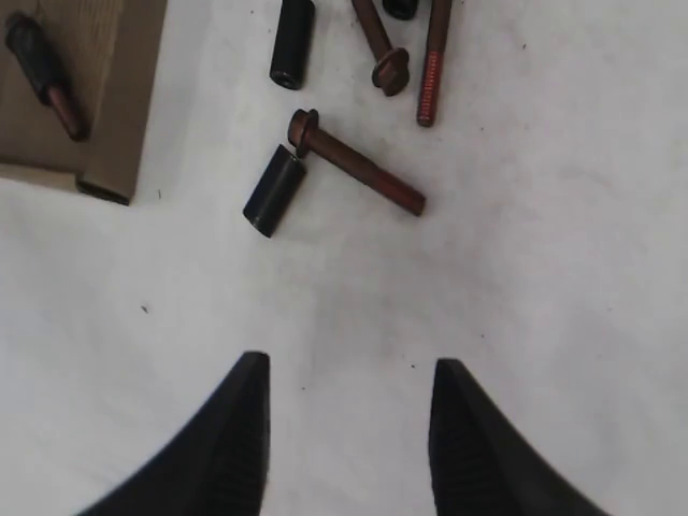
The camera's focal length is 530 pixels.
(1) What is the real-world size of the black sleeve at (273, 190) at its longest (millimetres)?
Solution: 35 millimetres.
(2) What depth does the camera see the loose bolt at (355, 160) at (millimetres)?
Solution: About 217 millimetres.
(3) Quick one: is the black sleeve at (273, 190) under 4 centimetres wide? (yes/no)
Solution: yes
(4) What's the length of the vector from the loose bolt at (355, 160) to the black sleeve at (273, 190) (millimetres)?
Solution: roughly 38 millimetres
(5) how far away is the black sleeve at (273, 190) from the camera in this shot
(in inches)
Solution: 8.9 inches or so.
